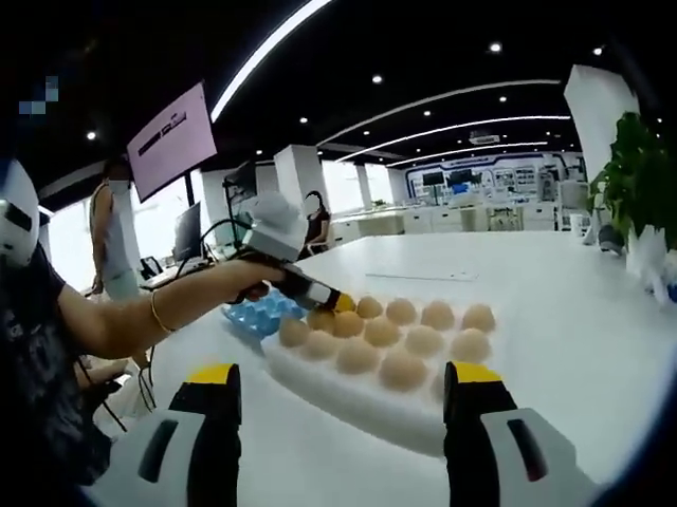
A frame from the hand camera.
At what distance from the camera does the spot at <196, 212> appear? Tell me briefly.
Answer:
Its depth is about 75.2 cm.
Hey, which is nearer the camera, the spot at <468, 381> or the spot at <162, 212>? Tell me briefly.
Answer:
The spot at <468, 381>, it seems.
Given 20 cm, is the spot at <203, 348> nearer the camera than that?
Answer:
no
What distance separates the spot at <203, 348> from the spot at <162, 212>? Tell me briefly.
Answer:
Around 452.2 cm, point to point.
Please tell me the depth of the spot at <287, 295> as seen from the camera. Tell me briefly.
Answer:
Roughly 28.4 cm from the viewpoint.
